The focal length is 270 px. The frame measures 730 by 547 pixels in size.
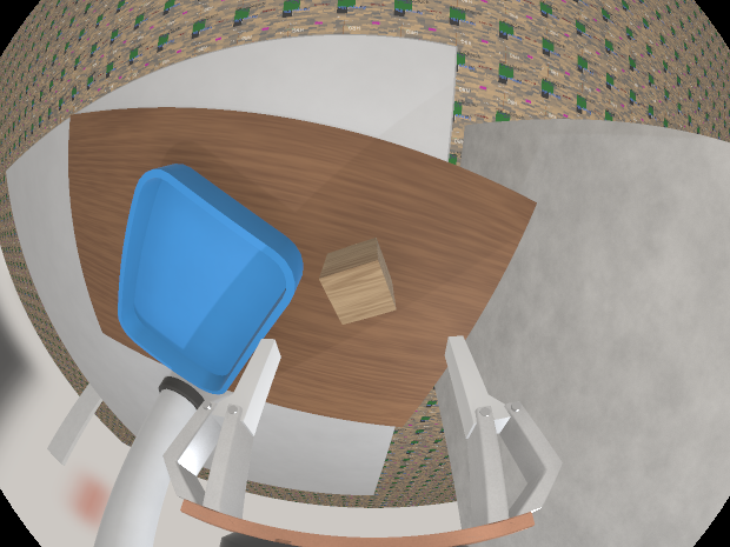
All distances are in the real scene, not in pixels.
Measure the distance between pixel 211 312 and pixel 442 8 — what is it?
108.0 centimetres

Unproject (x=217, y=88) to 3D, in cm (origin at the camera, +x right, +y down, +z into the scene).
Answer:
(-12.4, -15.4, 15.9)

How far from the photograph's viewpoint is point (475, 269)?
0.235 metres

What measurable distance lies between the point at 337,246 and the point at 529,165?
452 mm

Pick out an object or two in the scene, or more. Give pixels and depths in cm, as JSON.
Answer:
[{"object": "tray", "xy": [200, 277], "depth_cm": 23.9}, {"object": "block", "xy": [358, 281], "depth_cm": 19.0}]

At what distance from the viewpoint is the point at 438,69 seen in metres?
0.156

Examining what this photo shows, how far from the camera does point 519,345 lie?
45.7 centimetres

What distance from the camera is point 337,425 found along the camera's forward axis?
1.210ft

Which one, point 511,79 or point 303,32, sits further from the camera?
point 511,79

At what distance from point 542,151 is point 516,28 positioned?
28.33 inches

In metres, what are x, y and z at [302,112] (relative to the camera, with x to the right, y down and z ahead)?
(-0.049, -0.124, 0.174)

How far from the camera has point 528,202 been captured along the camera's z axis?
7.95 inches

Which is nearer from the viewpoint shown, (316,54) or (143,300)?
(316,54)

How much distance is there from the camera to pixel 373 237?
0.221 meters

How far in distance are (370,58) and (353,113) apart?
0.048 meters

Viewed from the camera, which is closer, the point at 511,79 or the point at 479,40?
the point at 479,40

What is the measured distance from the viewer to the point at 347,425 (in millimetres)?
368

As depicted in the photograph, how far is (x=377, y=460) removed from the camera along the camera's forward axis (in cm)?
44.2
